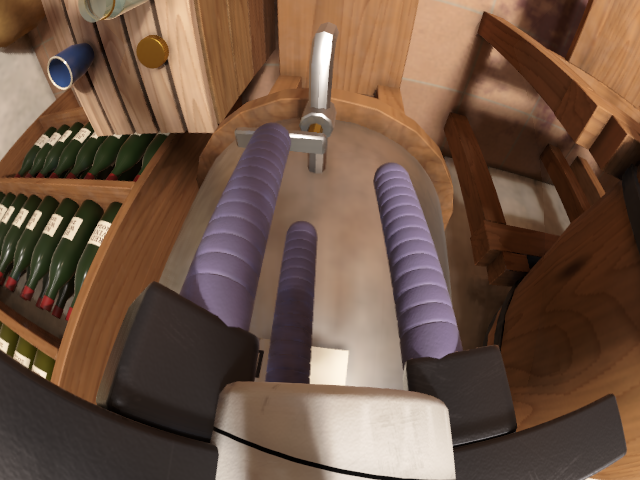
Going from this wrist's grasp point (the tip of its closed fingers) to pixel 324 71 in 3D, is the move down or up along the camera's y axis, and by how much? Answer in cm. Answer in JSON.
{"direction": "up", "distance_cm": 9.3}

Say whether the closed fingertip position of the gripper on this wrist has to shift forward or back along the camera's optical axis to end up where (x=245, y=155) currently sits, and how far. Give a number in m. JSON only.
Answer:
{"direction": "back", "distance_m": 0.047}

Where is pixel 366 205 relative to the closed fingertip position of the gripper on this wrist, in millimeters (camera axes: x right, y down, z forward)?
(42, -2, 124)

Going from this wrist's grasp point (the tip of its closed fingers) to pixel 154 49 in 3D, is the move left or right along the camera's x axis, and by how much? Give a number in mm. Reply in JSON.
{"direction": "left", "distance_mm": 280}

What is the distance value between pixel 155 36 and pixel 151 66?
5.8 centimetres

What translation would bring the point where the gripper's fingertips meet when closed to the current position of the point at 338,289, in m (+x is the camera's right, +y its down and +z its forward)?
(0.013, 0.067, 0.073)

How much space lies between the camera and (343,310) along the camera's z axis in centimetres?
20.3

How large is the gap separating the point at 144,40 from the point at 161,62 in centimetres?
5.4

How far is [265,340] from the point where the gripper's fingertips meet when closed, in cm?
11.4

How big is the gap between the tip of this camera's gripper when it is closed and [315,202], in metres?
0.115

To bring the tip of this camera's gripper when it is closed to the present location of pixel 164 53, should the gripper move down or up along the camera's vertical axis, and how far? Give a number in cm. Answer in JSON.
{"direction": "up", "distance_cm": 28.3}

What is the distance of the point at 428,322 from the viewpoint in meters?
0.068

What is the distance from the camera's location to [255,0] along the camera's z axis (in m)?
0.518

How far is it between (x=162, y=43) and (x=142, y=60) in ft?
0.180

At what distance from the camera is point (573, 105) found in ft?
0.971

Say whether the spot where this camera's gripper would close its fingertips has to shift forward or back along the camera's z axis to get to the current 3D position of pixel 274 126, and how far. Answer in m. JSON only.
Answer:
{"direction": "back", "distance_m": 0.031}

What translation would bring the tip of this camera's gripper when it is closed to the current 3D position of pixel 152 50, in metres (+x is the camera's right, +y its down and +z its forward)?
(-0.285, -0.291, 0.213)

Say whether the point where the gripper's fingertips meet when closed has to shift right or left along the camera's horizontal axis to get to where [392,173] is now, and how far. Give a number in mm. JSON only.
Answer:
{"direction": "right", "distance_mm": 30}

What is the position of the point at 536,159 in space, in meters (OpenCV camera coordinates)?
(0.937, -0.348, 0.956)

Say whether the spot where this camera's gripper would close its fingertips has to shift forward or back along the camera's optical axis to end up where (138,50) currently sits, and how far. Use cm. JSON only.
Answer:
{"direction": "forward", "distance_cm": 21.0}
